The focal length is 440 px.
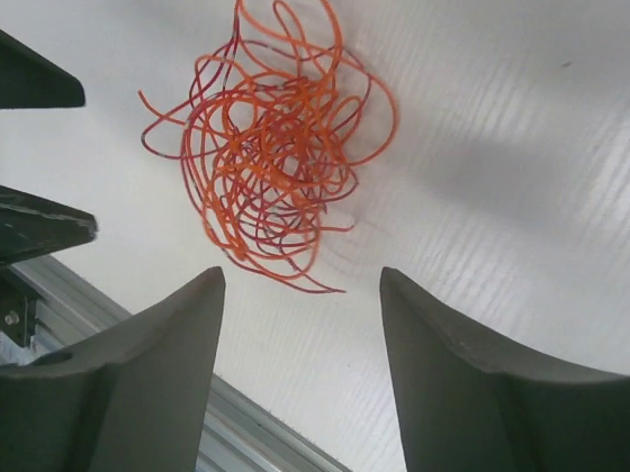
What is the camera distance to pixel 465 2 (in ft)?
0.656

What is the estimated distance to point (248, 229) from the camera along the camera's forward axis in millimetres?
275

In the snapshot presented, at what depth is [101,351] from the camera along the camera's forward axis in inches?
3.10

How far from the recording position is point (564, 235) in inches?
8.02

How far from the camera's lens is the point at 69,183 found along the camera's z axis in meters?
0.351

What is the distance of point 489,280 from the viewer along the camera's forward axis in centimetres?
22.4

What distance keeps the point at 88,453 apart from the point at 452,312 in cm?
7.9

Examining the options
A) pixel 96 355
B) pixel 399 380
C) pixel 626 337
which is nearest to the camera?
pixel 96 355

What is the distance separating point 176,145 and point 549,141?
0.220m

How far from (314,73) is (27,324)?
0.377 metres

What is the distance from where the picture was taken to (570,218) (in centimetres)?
20.0

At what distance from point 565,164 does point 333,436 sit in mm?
214

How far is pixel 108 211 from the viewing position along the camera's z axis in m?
0.336

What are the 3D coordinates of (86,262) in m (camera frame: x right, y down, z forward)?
(-0.193, 0.022, 0.365)

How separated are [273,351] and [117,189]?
168 millimetres

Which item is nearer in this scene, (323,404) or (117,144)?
(323,404)

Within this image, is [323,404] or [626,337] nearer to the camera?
[626,337]

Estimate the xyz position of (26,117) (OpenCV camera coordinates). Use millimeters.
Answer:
(-242, -100, 357)

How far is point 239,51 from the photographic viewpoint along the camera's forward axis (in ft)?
0.834

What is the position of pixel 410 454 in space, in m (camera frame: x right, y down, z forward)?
(0.024, 0.054, 0.110)

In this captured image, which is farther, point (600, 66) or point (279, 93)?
point (279, 93)

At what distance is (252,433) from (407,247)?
0.623 feet

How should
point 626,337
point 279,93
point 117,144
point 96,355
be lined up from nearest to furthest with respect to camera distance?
point 96,355, point 626,337, point 279,93, point 117,144
